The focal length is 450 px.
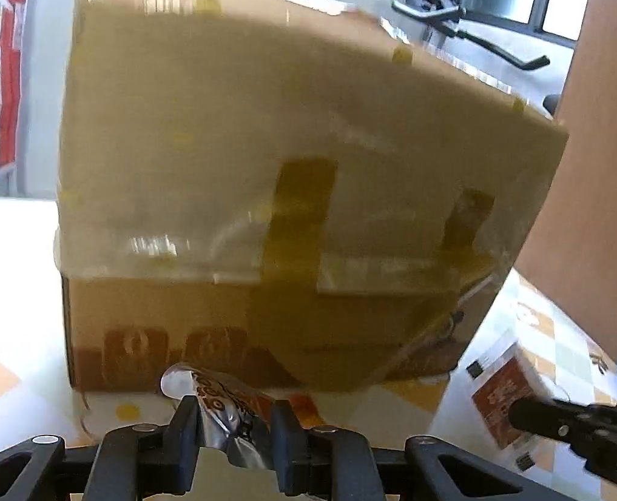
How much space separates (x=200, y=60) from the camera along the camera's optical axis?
160mm

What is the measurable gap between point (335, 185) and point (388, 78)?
0.057m

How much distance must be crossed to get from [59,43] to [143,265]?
1463 mm

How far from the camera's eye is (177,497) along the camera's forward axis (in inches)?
7.80

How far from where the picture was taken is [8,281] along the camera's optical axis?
296 millimetres

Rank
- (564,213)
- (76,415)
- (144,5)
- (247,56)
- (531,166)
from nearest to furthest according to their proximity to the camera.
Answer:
1. (144,5)
2. (247,56)
3. (76,415)
4. (531,166)
5. (564,213)

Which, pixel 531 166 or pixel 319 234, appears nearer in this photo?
pixel 319 234

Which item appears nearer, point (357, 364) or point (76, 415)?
point (76, 415)

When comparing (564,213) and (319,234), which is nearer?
(319,234)

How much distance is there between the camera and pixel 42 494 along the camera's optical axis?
0.065 metres

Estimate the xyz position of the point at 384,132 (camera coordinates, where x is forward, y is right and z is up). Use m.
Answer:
(0.206, 0.037, 0.055)

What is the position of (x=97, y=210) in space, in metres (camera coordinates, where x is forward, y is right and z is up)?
(0.177, -0.088, 0.019)

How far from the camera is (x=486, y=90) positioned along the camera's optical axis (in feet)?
0.718

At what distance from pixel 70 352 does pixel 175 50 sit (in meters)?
0.163

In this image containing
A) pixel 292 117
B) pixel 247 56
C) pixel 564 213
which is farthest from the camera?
pixel 564 213

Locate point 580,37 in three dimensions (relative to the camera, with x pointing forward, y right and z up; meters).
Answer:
(0.557, 0.436, 0.338)

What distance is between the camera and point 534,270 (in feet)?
2.145

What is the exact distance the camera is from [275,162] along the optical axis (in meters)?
0.195

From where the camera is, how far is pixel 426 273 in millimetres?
265

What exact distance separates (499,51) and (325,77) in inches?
55.68

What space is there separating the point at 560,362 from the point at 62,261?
47.9 centimetres

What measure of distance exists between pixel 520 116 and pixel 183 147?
0.185 meters

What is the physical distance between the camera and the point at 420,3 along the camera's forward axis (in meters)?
1.256
